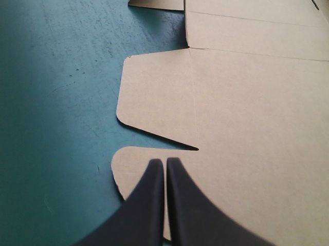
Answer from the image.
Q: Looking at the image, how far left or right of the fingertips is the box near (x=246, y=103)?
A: 11.5 cm to the right
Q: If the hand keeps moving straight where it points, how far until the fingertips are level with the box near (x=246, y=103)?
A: 22.6 cm
